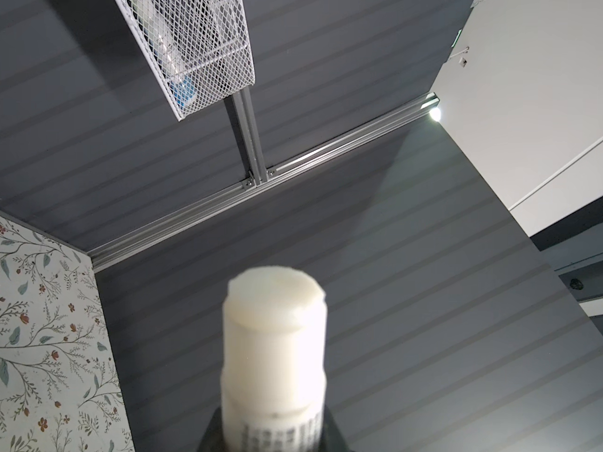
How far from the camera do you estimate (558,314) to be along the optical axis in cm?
67.9

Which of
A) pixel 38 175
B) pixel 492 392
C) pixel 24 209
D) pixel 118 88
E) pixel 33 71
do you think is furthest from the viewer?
pixel 492 392

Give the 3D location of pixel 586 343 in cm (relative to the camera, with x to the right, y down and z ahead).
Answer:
(54.9, 21.6, 65.9)

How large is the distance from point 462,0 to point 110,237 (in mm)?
872

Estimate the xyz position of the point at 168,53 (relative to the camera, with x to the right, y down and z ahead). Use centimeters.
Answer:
(-14.5, -17.3, 33.6)

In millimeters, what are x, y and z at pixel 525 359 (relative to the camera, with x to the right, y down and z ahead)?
(433, 248, 650)

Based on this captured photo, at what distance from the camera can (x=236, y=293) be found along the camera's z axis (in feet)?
0.222

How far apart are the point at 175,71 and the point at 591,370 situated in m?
0.855

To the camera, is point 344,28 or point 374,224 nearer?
point 344,28

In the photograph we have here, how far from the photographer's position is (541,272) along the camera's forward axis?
2.336ft

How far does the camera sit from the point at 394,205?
77.8 centimetres

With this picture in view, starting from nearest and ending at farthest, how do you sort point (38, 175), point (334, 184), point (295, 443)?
point (295, 443) < point (38, 175) < point (334, 184)

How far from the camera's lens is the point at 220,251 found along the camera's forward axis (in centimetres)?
74.7

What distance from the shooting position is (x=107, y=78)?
42.7 cm

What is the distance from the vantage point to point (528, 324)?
0.674 metres

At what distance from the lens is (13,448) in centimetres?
33.7

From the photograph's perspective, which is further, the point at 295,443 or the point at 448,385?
the point at 448,385

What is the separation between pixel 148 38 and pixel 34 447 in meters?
0.495

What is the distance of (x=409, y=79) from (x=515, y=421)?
2.270 ft

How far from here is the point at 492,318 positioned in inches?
26.75

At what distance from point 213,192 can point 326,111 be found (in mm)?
320

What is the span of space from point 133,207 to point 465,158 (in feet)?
2.603
